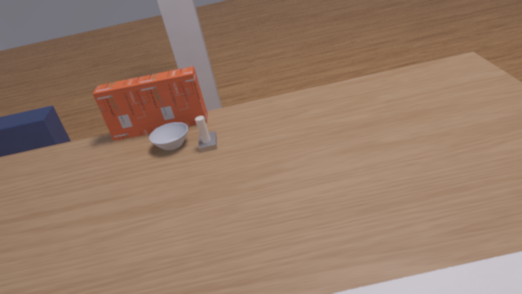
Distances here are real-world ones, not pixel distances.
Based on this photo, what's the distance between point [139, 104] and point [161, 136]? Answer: 0.100m
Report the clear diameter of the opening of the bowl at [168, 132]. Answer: 0.094m
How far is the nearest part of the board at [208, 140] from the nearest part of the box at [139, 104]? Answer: 0.076m
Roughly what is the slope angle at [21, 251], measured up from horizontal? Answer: 0 degrees
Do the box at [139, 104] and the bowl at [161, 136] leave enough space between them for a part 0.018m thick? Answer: yes
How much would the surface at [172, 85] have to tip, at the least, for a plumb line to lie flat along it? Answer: 0 degrees
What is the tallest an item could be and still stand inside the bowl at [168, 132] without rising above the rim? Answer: 0.033m
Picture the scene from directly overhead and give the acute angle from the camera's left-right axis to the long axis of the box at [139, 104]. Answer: 3 degrees
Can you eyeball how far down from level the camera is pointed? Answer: 33 degrees
